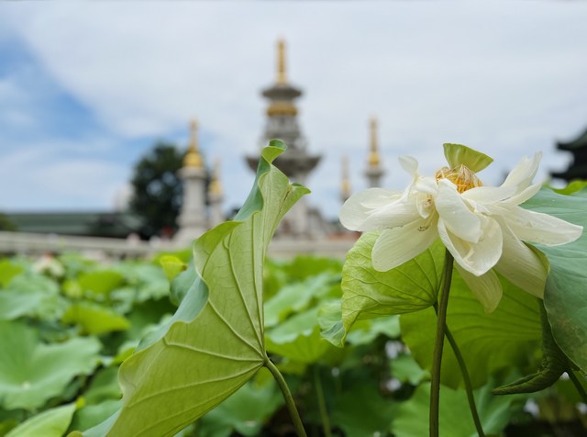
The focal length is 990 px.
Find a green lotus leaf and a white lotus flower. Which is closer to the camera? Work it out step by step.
Green lotus leaf: pixel (477, 332), depth ≈ 113.6 cm
White lotus flower: pixel (463, 223), depth ≈ 83.5 cm
Depths: 83.5 < 113.6
Closer to the camera: white lotus flower
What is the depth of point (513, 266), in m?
0.871
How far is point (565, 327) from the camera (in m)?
0.846
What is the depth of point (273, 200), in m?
0.965
